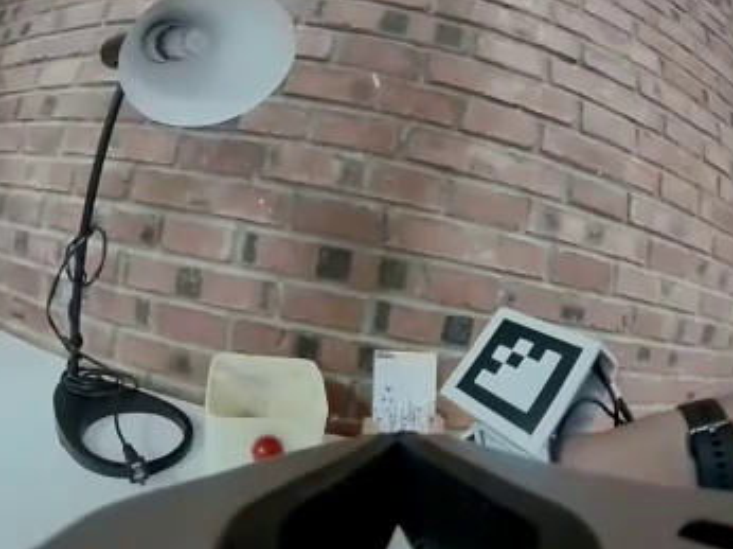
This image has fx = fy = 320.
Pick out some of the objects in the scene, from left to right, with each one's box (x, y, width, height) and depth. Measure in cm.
- yellow square container: [203, 354, 125, 119], 31.0 cm
- white paper card: [373, 350, 63, 82], 38.2 cm

